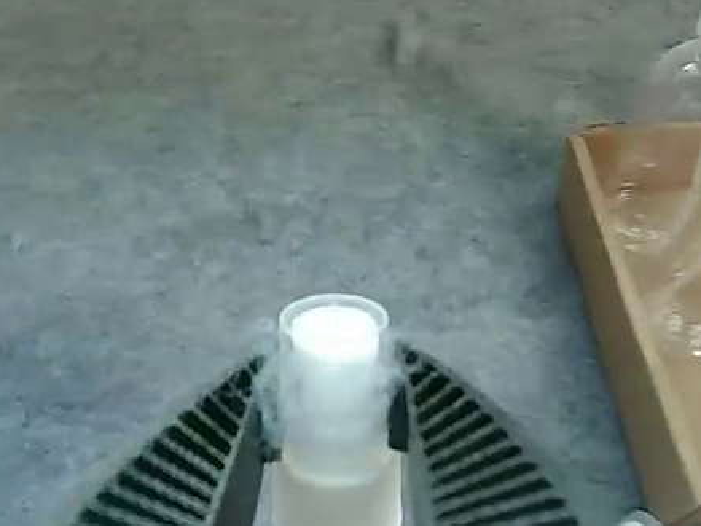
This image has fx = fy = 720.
I want the depth gap: how far behind the spot at <246, 405> is the cardboard box near <610, 313>, in millimetres? Relative to the spot at <246, 405>, the cardboard box near <610, 313> is further back by 159 mm.
I want the depth gap: how far behind the spot at <427, 455> is the spot at <395, 166>, in millimetres? Relative to the spot at <427, 455>, the spot at <395, 166> is further back by 242 mm.
What's the distance between the cardboard box near <610, 313> and the spot at <24, 230>, in millimetres? The straight-line distance between the cardboard box near <610, 313> and the spot at <24, 230> is 257 mm.
What distance separates the carpet near <45, 169> from the camera, in millimetres? The z-distance from the camera to the carpet near <45, 169> is 347 mm.
